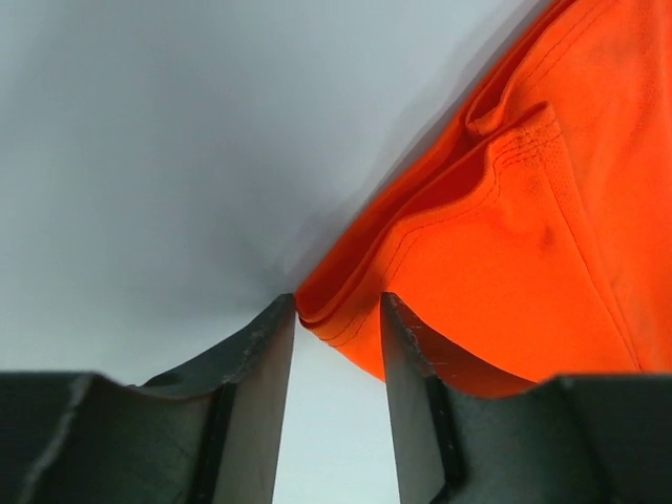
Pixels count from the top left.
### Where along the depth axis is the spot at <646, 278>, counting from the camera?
Depth: 23.4 centimetres.

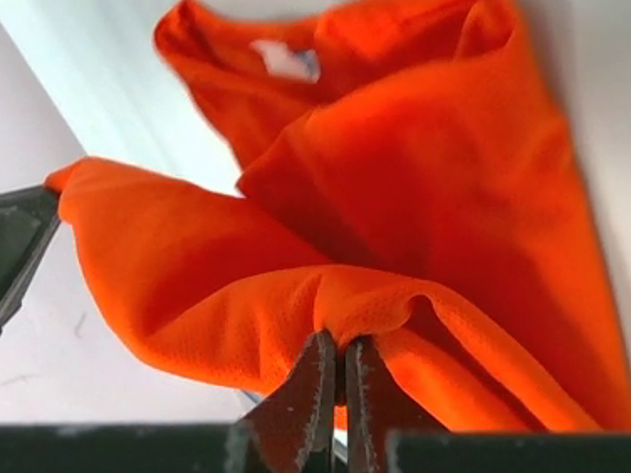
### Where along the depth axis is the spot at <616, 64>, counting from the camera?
Depth: 15.7 centimetres.

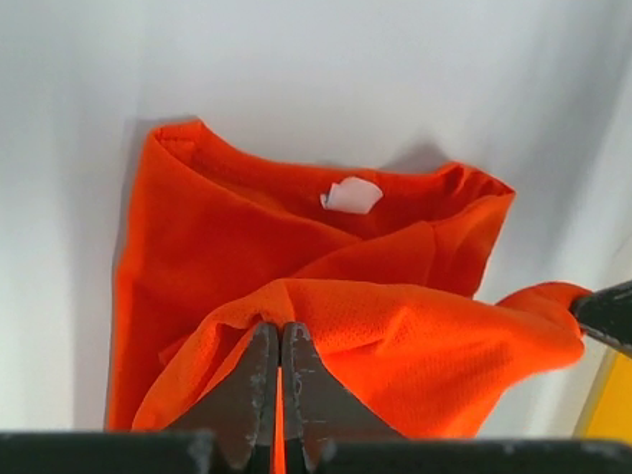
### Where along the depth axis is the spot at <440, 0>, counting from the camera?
Depth: 26.2 centimetres.

